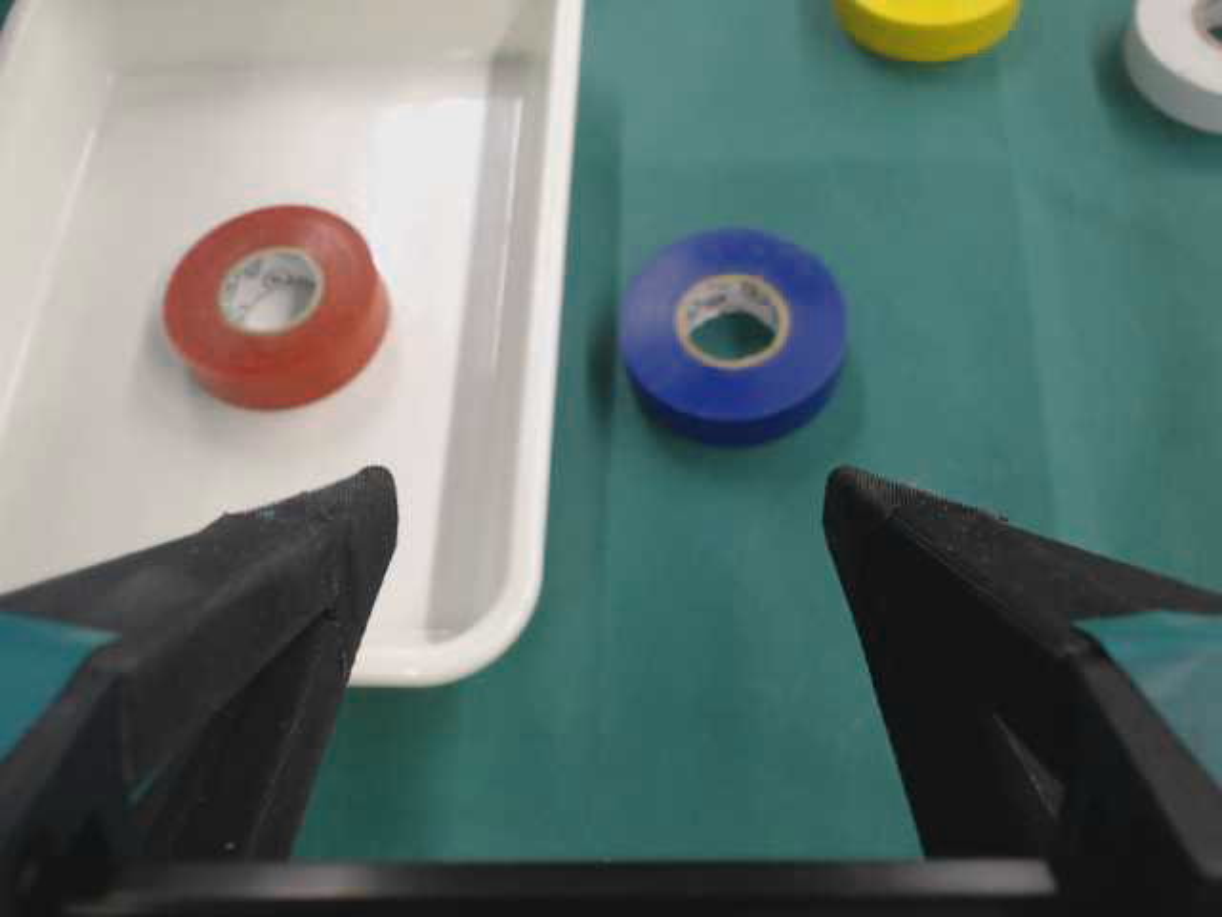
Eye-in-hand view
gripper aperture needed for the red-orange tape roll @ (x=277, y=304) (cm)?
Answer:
7 centimetres
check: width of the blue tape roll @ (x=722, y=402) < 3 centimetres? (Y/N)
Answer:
N
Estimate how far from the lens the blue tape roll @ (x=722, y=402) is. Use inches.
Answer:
15 inches
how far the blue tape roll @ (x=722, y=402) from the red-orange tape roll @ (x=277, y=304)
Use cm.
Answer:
17 centimetres
